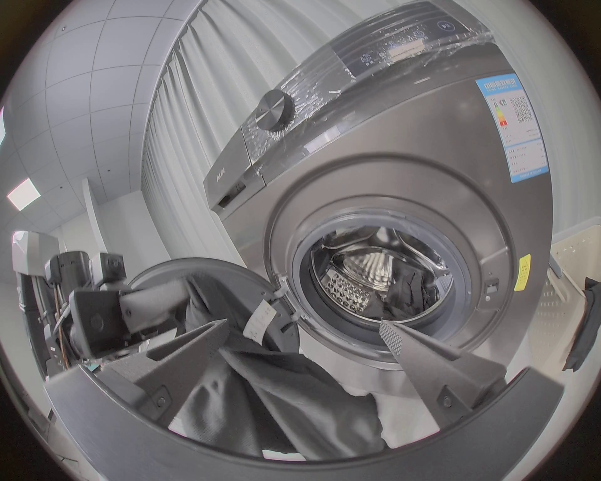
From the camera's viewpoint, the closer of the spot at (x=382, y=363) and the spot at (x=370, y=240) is the spot at (x=382, y=363).
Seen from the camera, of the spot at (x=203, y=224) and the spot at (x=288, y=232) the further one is the spot at (x=203, y=224).
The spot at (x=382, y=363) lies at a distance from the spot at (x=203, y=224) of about 174.5 centimetres.
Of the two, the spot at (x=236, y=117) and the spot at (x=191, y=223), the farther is the spot at (x=191, y=223).
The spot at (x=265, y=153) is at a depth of 22.0 centimetres.
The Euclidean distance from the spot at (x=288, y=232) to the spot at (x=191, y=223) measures 187.5 centimetres.
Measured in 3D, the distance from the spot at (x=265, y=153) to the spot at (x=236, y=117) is 90.1 centimetres.
